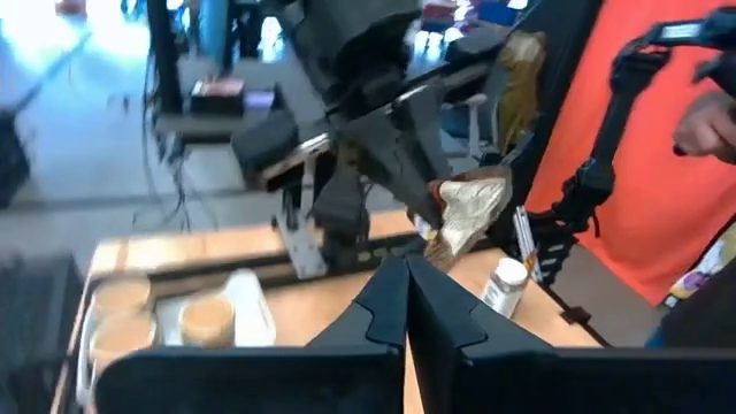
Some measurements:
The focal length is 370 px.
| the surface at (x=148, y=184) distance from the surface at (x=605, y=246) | 268 centimeters |
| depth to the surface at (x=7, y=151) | 189 centimeters |
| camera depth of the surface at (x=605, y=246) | 215 centimeters |
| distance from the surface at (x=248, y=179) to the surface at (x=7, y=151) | 247 centimeters |
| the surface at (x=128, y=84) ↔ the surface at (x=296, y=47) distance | 402 centimeters |
